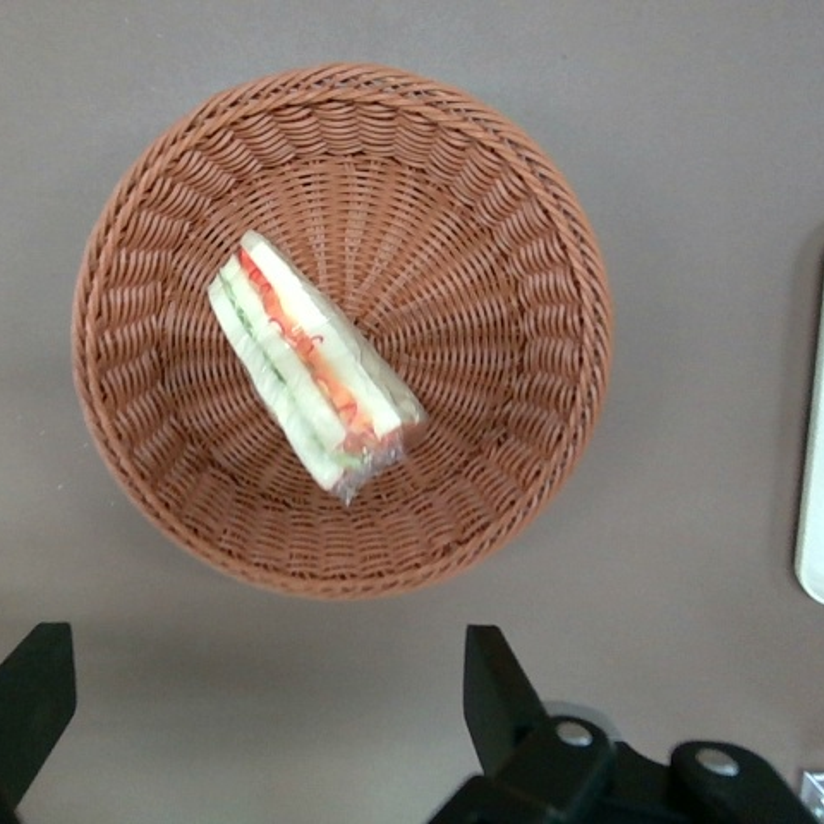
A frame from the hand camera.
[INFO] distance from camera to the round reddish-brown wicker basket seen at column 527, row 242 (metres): 0.366
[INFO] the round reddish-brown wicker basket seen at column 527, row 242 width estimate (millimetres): 287
